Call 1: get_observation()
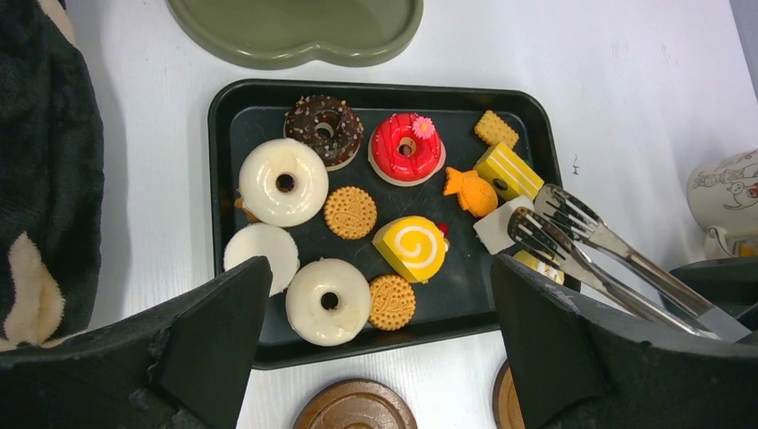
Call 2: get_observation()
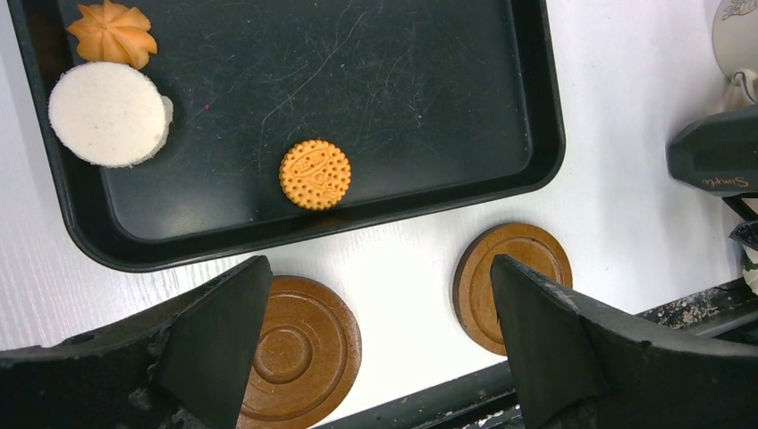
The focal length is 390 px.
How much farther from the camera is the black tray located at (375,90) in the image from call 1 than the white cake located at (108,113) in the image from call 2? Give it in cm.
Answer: 15.4 centimeters.
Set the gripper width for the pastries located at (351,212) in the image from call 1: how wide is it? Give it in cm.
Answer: Approximately 4.9 centimeters.
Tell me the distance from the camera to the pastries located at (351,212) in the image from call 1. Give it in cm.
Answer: Approximately 34.7 centimeters.
